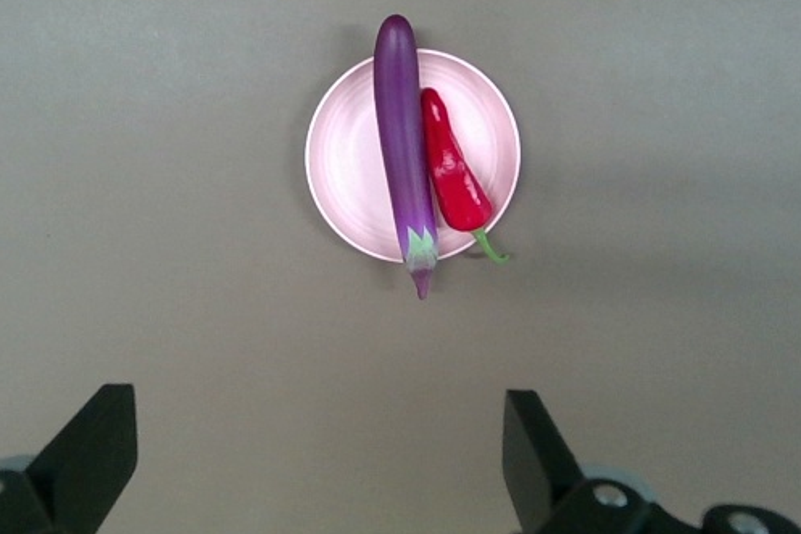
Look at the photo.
Could you tell me how far to the left or right the purple eggplant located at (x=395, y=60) is from the fingers?
For the purple eggplant: 1.6 inches to the right.
How far is the pink plate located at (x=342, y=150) displaced vertically from the end effector's aim, in the end effector frame?
Should be 2.4 inches up.
How should the TCP move vertically in its camera image, up or down, to point straight at the purple eggplant?
In the picture, up.
Quick check: fingertips to the purple eggplant, along the approach axis, how far?
14.8 inches.
